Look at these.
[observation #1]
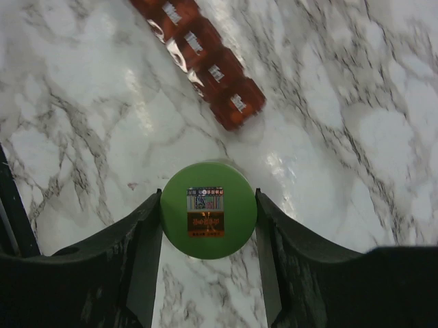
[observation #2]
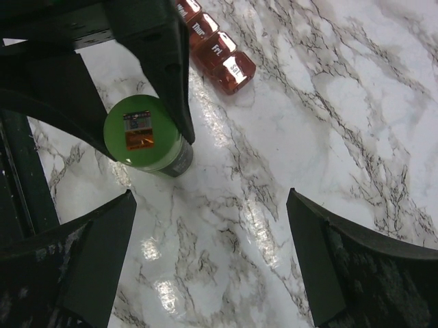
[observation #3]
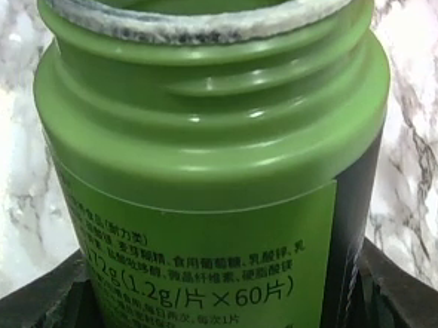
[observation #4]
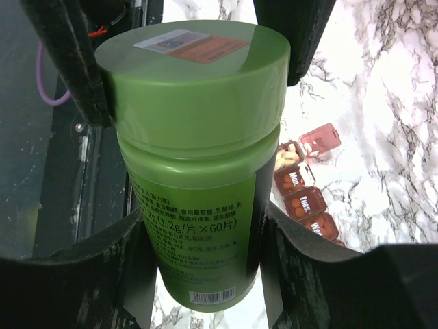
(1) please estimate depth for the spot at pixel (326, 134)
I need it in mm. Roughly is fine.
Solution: 288 millimetres
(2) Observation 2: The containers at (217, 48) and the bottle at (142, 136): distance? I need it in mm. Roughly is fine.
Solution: 150 millimetres
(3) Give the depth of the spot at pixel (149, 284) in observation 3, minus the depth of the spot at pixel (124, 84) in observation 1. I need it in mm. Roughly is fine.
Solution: -156 millimetres
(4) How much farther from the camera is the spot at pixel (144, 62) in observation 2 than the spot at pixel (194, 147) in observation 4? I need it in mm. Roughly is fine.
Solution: 57 millimetres
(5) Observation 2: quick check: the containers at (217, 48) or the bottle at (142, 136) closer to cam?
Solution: the bottle
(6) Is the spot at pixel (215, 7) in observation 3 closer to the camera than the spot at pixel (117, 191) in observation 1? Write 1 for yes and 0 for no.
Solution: 1
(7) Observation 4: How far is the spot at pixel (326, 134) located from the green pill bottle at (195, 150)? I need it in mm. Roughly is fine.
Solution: 258 millimetres
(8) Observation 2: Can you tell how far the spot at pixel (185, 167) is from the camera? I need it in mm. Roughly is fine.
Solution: 262 millimetres
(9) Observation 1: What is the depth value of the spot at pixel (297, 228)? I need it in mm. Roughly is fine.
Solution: 94 millimetres
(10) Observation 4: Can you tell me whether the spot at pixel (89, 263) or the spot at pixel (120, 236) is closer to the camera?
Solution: the spot at pixel (89, 263)
